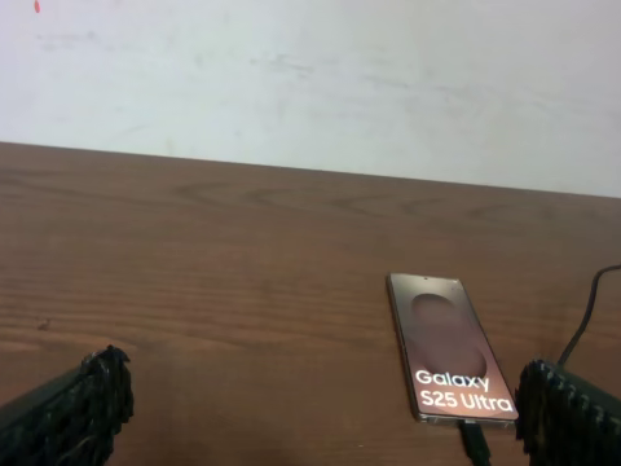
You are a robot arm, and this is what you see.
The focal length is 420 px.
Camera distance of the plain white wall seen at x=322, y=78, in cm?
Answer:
55.6 centimetres
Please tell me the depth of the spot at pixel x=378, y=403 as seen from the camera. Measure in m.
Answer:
0.292 metres
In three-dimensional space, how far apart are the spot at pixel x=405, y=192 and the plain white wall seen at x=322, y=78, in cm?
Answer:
19.8 centimetres
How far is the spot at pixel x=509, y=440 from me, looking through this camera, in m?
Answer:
0.279 metres
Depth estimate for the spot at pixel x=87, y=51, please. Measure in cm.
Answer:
50.3 centimetres
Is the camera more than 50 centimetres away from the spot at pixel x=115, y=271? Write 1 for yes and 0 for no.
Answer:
0
